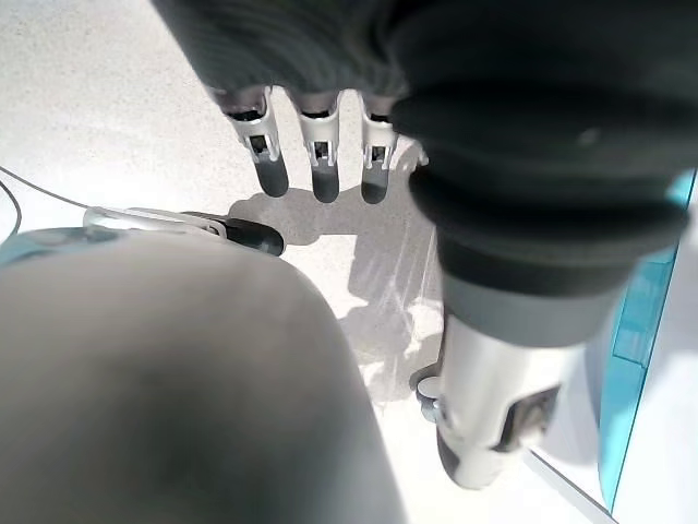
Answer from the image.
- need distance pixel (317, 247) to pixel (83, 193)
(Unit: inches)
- About 16 inches, straight-line.
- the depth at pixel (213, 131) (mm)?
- Somewhere near 624 millimeters.
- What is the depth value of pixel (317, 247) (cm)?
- 70 centimeters.
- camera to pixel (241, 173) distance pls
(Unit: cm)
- 64 centimeters.
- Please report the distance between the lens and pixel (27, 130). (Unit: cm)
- 55 centimeters.
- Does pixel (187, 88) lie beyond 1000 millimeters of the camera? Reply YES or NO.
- NO
